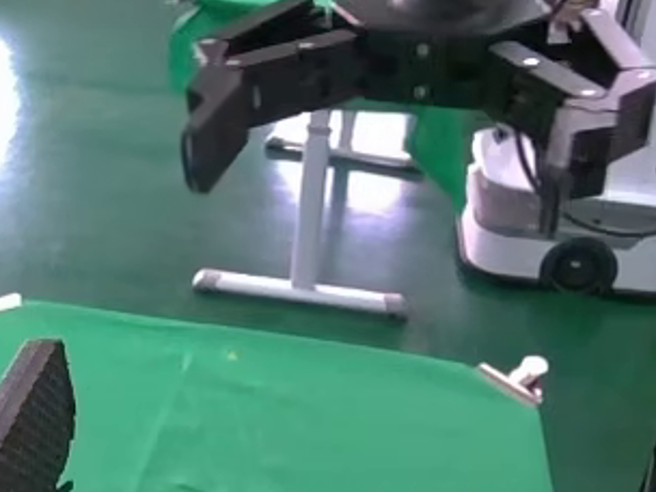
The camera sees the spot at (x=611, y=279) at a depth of 93 in.
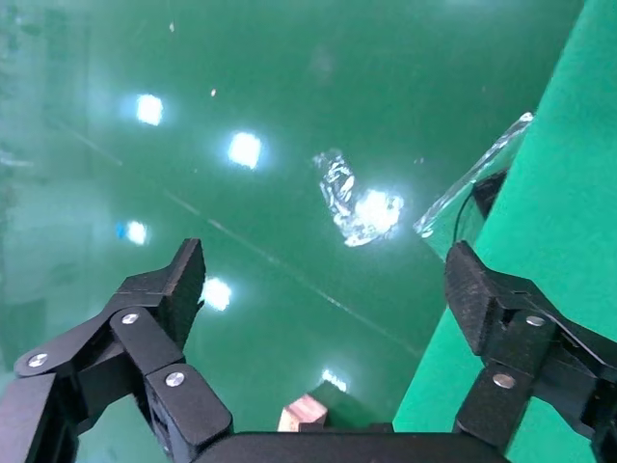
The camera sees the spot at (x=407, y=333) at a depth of 12 in.
